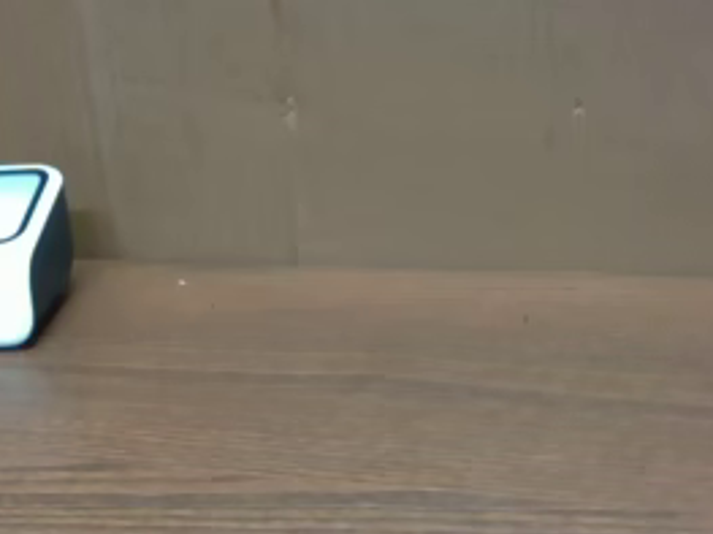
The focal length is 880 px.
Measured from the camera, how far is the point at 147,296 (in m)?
0.61

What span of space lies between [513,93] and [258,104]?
173mm

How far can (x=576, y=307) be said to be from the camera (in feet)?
1.86

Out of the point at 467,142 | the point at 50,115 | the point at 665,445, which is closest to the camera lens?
the point at 665,445

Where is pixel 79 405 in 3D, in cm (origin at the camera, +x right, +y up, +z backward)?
(-15.6, -7.8, -48.3)

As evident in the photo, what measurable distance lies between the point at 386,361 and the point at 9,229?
10.13 inches

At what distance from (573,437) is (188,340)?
244 millimetres

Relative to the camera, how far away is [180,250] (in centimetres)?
67.2

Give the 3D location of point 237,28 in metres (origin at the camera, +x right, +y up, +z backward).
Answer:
(-0.082, 0.161, -0.597)

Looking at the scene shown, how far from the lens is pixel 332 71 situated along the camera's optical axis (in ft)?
1.96

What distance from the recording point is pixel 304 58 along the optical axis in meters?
0.60

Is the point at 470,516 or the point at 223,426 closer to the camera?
the point at 470,516

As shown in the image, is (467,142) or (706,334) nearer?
(706,334)

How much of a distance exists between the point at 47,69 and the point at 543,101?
0.35 m

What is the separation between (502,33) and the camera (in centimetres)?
56.9

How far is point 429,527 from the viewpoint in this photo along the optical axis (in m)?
0.38

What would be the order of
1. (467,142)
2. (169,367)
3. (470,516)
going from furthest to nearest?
1. (467,142)
2. (169,367)
3. (470,516)

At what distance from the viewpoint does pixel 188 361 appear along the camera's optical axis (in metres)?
0.53

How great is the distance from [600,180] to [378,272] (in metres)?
0.16

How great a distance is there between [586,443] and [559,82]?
0.808ft

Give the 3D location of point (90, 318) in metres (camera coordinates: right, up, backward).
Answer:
(-0.182, -0.035, -0.587)

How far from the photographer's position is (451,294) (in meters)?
0.59

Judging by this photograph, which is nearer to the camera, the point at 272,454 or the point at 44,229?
the point at 272,454
